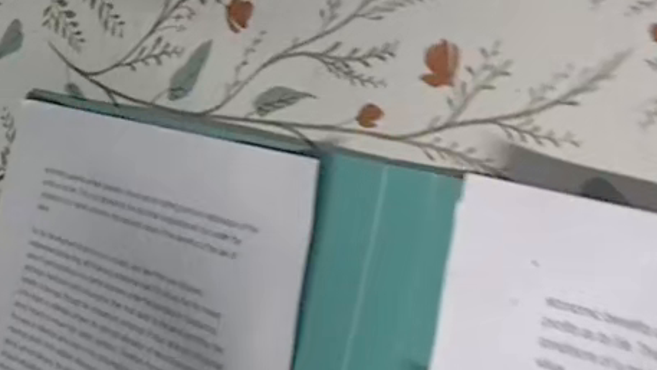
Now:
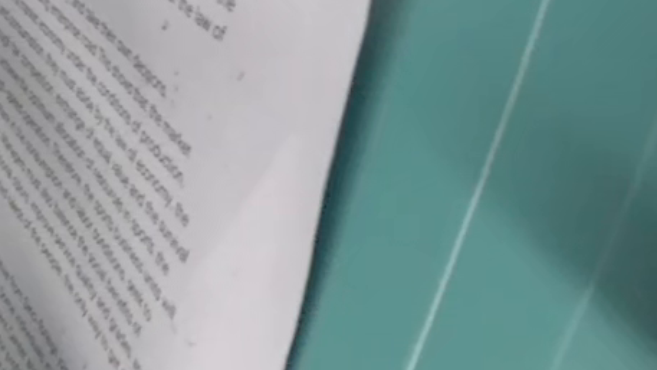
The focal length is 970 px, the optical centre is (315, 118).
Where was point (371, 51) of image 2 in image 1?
[311, 243]
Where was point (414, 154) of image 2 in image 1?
[335, 278]
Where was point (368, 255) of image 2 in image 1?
[319, 328]
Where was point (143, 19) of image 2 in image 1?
[183, 263]
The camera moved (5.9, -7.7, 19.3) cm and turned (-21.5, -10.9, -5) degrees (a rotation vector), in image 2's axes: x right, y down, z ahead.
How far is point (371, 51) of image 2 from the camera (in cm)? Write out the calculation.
In image 1: (311, 243)
Lens distortion: small, but non-square pixels can throw off triangulation
Estimated depth ≈ 14.7 cm
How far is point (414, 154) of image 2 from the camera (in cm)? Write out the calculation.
In image 1: (335, 278)
Lens distortion: small, but non-square pixels can throw off triangulation
Estimated depth ≈ 14.0 cm
